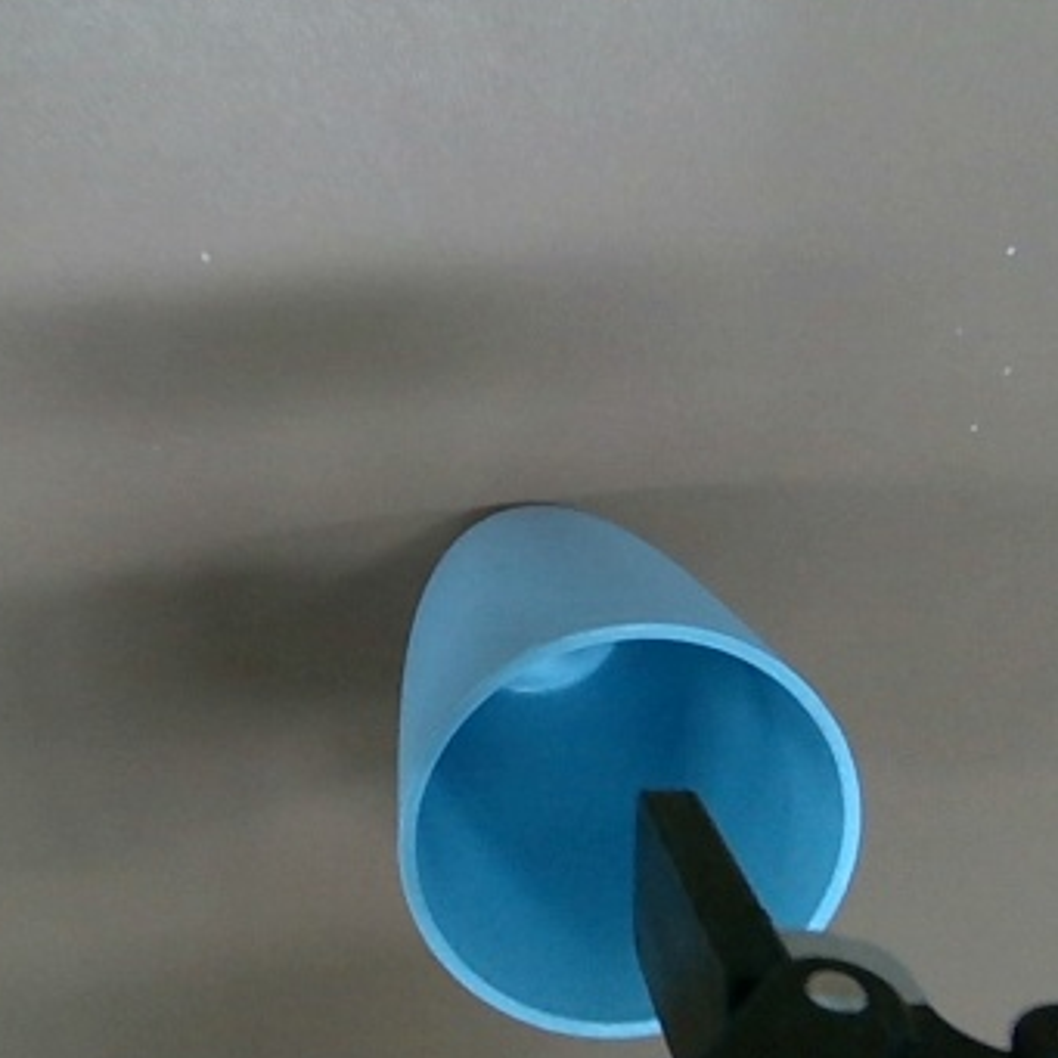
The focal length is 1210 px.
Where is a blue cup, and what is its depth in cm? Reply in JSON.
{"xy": [581, 677], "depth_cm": 30.2}
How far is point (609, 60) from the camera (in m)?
0.269
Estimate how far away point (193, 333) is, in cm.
28.0
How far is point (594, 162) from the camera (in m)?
0.274
